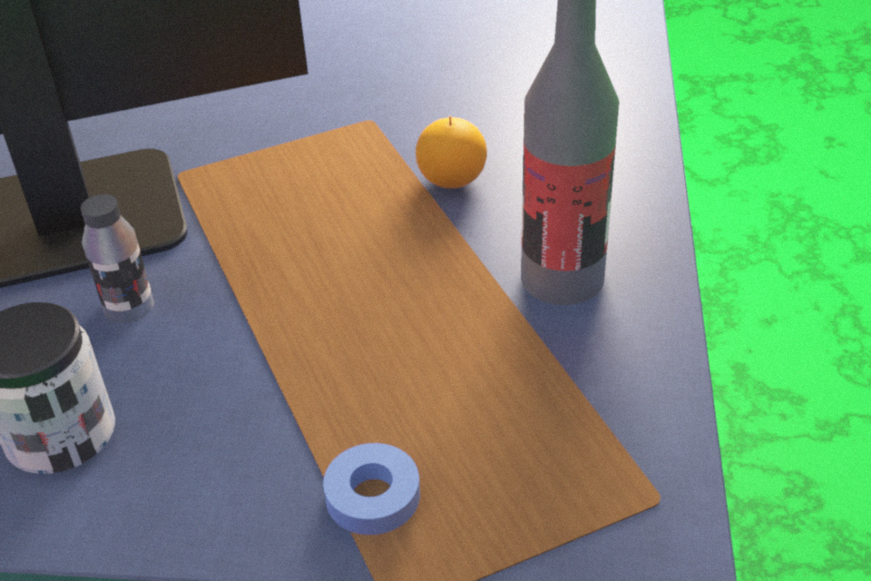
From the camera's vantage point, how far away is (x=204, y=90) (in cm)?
106.8

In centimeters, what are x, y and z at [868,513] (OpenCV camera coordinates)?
(61.6, 31.7, 160.4)

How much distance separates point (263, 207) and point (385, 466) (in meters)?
0.37

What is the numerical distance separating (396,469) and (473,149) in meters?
0.37

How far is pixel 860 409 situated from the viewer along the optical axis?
1749 millimetres

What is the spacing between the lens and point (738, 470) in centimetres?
166.9

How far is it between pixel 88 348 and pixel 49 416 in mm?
57

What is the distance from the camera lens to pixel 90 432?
2.838ft

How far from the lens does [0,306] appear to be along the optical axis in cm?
102.3

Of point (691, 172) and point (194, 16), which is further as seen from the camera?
point (691, 172)

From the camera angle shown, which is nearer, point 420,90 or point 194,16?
point 194,16

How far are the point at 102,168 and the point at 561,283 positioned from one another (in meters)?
0.50

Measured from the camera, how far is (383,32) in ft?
4.50

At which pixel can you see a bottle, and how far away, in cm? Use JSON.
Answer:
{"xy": [115, 260], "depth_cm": 95.4}

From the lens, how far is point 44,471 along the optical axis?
0.87 metres

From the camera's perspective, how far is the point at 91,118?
1252mm

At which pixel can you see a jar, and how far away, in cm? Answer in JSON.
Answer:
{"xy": [50, 390], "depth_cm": 81.7}

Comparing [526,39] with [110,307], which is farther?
[526,39]

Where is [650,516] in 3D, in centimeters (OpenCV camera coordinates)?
(15.7, 16.5, 82.4)
